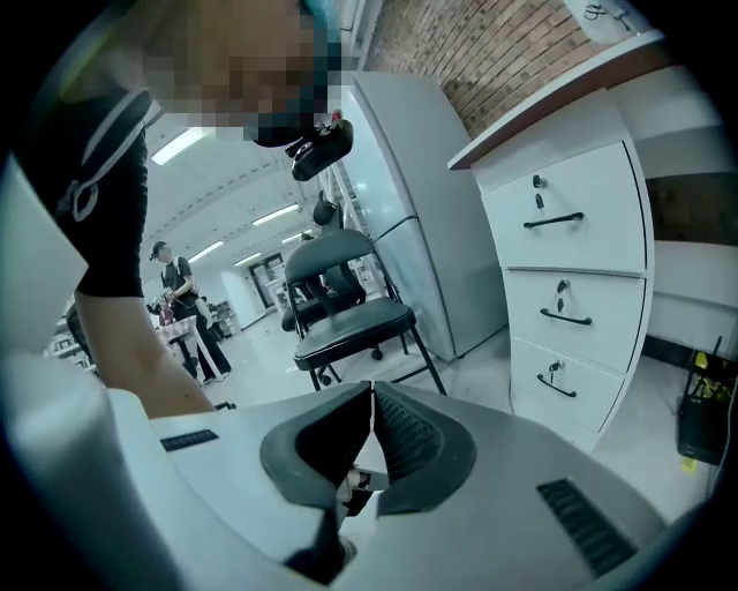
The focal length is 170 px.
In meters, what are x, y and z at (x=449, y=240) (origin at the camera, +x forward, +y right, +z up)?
(0.665, 0.321, 0.234)

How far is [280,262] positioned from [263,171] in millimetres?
2288

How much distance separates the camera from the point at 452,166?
1.072 ft

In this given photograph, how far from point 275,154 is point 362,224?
9.080 feet

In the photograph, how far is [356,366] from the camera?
1060mm

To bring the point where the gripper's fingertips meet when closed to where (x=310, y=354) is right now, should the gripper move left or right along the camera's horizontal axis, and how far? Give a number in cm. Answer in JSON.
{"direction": "left", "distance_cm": 16.2}

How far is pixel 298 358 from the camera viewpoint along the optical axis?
46.1 centimetres

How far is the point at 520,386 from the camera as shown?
404 mm

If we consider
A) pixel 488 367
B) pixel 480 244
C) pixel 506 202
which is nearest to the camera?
pixel 506 202

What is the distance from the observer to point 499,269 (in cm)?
76.3

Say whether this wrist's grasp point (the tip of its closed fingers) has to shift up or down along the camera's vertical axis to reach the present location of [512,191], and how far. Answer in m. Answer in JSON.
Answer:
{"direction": "up", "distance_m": 0.262}

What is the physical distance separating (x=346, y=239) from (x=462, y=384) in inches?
33.07

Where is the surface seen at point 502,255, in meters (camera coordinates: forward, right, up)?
(0.350, 0.309, 0.099)

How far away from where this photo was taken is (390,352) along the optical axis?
1.08m

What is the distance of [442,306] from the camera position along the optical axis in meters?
0.70

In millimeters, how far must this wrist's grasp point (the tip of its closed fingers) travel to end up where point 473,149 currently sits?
427

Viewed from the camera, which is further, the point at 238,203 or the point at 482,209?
the point at 238,203

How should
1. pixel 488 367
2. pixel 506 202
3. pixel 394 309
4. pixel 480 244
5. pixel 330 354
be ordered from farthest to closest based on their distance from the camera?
pixel 480 244
pixel 488 367
pixel 394 309
pixel 330 354
pixel 506 202

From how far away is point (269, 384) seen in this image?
4.106 feet

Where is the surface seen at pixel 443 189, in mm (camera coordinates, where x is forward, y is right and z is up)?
(632, 302, 451)

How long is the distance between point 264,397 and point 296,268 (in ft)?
3.42

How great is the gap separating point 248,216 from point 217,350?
12.208ft

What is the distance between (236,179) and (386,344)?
3.79 metres

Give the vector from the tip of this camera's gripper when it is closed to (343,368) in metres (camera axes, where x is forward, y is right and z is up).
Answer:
(0.979, -0.180, -0.417)

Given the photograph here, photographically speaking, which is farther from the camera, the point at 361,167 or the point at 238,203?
the point at 238,203

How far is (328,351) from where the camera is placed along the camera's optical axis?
45.7 cm

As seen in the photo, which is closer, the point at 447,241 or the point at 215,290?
the point at 447,241
